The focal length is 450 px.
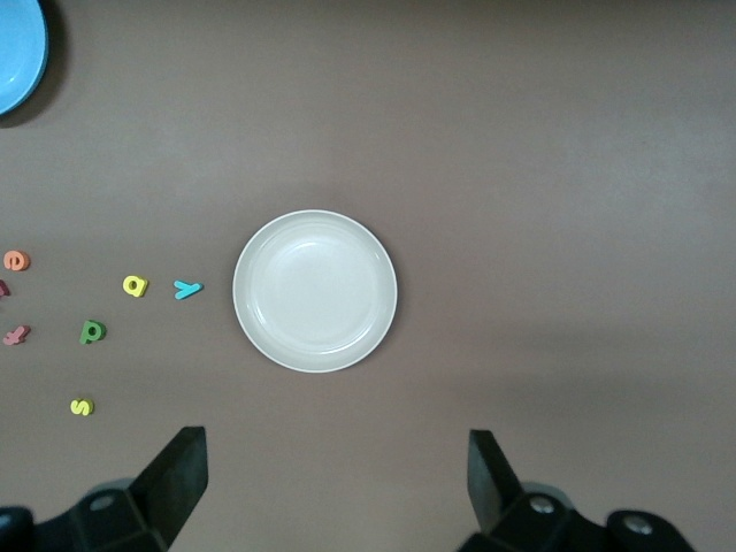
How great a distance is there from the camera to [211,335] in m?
0.57

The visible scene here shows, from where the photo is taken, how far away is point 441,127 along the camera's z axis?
0.53 metres

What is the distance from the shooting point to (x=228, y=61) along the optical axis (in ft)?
1.75

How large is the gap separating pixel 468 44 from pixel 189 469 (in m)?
0.54

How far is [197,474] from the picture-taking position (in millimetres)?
143

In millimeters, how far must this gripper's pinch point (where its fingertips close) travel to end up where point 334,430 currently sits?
440

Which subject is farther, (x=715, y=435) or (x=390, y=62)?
(x=715, y=435)

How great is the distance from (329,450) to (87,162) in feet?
1.56

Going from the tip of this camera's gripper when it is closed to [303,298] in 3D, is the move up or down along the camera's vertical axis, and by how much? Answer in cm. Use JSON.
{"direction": "up", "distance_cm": 3.4}

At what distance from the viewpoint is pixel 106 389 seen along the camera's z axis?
0.58 metres

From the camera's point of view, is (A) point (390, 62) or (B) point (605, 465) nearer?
(A) point (390, 62)

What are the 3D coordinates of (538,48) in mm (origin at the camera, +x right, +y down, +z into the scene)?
(198, -271, 521)

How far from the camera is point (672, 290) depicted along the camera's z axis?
548mm

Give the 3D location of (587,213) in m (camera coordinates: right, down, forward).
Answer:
(0.264, -0.079, 0.540)

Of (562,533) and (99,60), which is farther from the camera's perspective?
(99,60)

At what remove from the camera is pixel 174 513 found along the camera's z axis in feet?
0.41

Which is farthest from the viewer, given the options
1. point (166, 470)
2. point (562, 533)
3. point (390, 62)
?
point (390, 62)

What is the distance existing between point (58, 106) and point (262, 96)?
0.838 feet

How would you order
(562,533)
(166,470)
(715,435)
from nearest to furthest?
(562,533) < (166,470) < (715,435)

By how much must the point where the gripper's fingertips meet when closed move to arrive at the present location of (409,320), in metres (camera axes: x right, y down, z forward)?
(0.060, -0.006, 0.396)

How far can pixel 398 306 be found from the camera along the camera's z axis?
55.8 centimetres

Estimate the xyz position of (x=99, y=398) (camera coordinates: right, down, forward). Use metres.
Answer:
(-0.360, 0.160, 0.585)

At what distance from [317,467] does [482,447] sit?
50.7cm

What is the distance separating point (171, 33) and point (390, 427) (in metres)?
0.56

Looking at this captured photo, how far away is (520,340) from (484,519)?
18.10 inches

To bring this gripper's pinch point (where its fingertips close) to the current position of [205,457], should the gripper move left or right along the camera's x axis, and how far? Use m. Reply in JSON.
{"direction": "left", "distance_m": 0.047}

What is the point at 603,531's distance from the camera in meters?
0.10
